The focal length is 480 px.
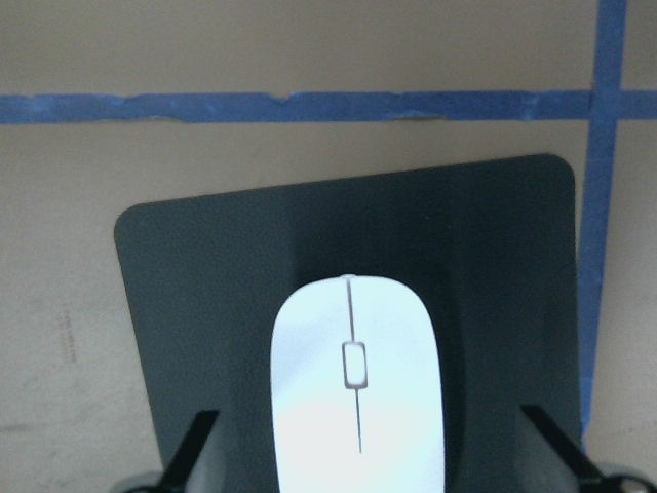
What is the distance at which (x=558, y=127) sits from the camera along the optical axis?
16.5cm

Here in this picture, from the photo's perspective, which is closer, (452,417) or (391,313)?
(391,313)

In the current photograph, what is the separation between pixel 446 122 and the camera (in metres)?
0.164

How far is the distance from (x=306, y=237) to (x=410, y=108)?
57mm

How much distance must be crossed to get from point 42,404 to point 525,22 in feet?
0.729

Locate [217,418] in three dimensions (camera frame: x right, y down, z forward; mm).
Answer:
(-33, 51, 141)

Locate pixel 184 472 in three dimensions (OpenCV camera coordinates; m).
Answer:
(-0.034, 0.053, 0.112)

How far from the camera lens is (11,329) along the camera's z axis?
0.175 meters

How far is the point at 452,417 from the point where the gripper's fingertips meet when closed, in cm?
4.3

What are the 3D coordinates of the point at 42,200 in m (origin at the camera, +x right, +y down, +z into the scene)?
(-0.101, -0.016, 0.167)

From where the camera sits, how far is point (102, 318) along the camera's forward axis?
175 millimetres

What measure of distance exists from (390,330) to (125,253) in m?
0.097

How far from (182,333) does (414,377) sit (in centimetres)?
8.5

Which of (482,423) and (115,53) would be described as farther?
(482,423)

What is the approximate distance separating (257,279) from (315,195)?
0.121ft

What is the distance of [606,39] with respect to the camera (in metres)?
0.160

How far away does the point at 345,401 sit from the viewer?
155 mm

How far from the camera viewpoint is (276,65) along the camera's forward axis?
16.0 centimetres

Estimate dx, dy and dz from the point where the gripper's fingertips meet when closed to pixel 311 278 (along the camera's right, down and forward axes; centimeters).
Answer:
(-1.9, -4.6, 1.3)

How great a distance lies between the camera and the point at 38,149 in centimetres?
16.4

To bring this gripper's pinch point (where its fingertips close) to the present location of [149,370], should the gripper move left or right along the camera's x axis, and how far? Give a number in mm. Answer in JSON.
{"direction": "left", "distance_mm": 79}

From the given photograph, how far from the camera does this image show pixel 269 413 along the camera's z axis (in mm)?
182

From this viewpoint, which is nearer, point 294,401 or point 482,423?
point 294,401

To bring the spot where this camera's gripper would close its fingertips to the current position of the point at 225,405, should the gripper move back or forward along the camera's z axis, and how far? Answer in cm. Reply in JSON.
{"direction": "forward", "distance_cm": 2.1}
